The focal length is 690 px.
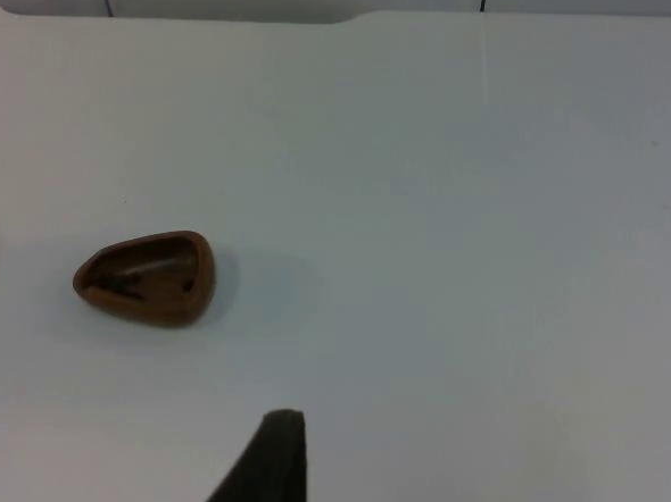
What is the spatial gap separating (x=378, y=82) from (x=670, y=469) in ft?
1.34

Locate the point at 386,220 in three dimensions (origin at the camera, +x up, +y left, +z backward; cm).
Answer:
(2.3, -3.9, -53.0)

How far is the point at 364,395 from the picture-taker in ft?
1.41

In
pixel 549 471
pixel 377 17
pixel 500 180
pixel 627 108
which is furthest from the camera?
pixel 377 17

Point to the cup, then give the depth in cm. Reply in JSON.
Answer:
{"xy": [148, 277], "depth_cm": 49.0}

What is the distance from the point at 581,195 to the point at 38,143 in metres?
0.45

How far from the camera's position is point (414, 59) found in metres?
0.67

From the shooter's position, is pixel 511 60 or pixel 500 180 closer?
pixel 500 180

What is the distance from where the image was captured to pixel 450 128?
60.2 cm

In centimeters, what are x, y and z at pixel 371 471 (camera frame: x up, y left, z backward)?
(-12.7, -2.1, -39.6)

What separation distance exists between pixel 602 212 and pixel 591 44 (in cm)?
23.4

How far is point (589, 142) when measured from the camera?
1.923ft

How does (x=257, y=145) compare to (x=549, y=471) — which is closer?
(x=549, y=471)

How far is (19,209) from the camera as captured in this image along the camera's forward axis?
0.55 metres

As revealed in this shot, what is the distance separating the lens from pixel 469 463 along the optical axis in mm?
398

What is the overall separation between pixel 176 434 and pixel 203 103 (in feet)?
1.08

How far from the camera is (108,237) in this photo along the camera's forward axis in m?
0.52

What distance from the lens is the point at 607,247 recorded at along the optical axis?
1.664ft
